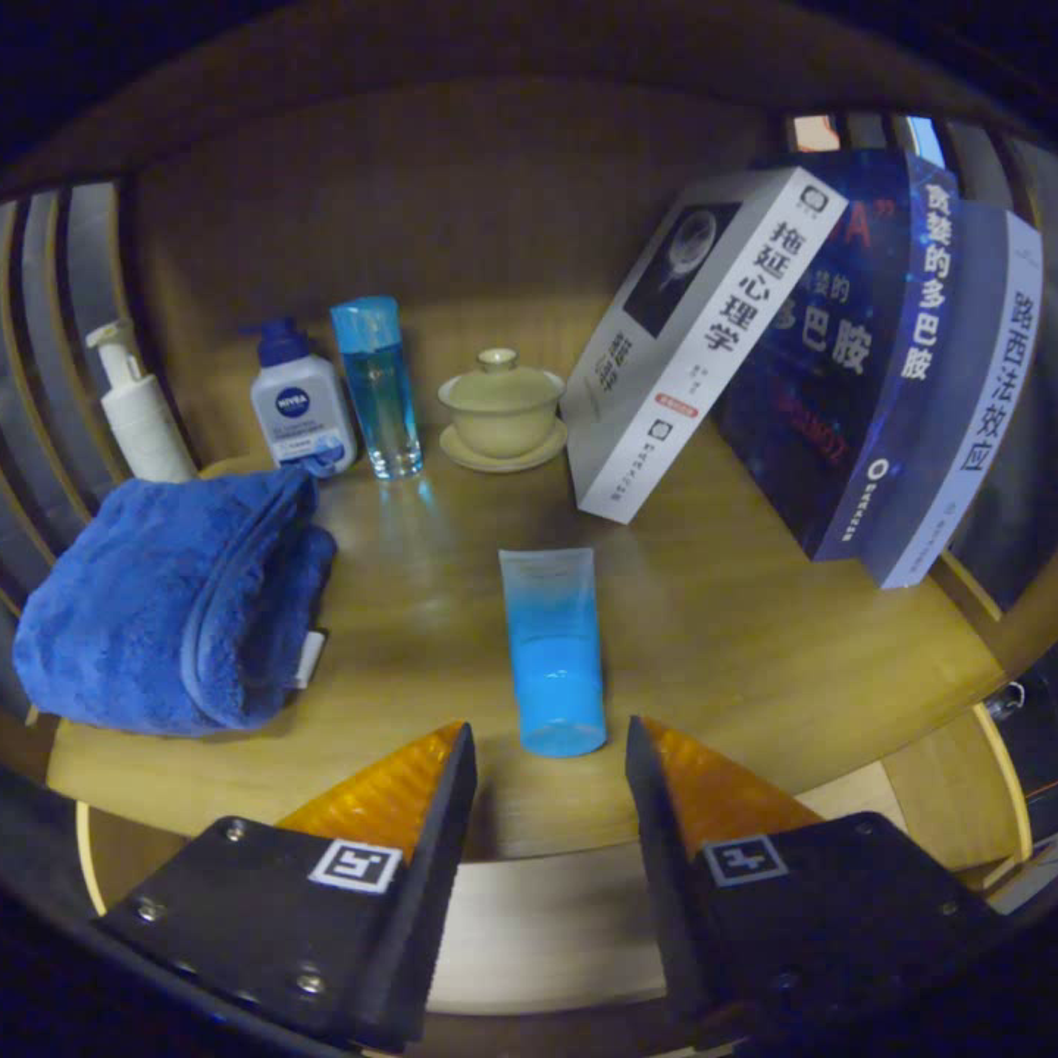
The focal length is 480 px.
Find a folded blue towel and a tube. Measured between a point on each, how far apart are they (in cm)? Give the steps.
Folded blue towel: at (178, 603), depth ≈ 15.1 cm
Tube: at (551, 647), depth ≈ 16.7 cm
Difference in the image plane ≈ 15.2 cm
Depth difference = 16.7 − 15.1 = 1.6 cm
Total distance = √(difference in the image plane² + depth difference²) = √(15.2² + 1.6²) = 15.3 cm
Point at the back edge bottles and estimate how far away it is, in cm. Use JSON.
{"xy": [303, 404], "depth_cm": 28.1}
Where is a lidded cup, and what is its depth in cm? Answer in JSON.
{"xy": [501, 404], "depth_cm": 27.9}
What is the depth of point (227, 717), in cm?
14.3
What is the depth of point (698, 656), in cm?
20.7
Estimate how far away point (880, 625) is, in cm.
21.1
